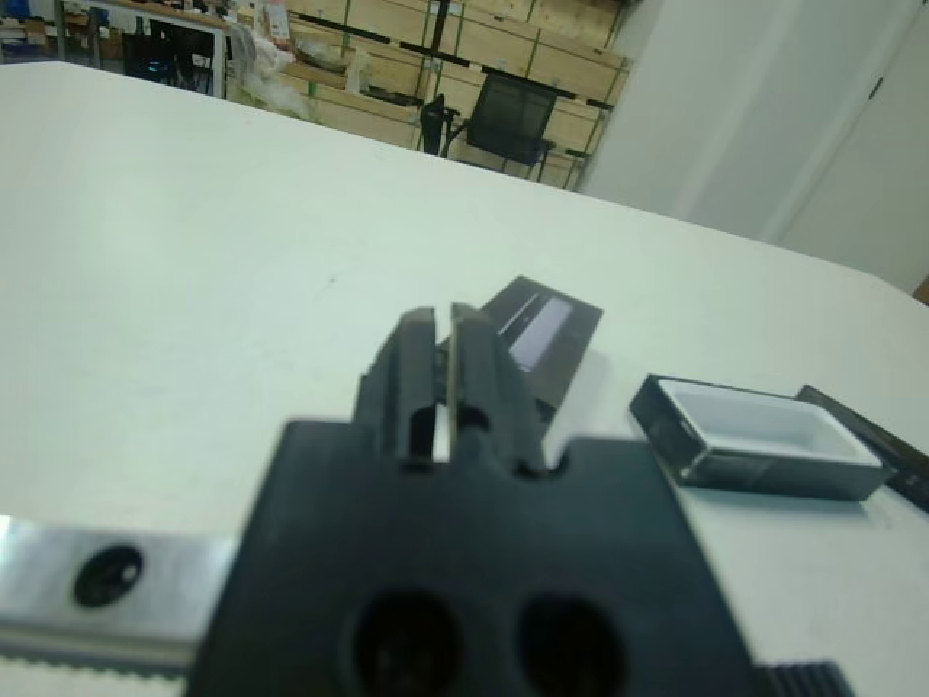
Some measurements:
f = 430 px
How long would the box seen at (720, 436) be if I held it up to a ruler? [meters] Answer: End to end, the box seen at (720, 436) spans about 0.110m.
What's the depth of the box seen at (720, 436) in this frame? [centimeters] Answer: In this image, the depth of the box seen at (720, 436) is roughly 18.6cm.
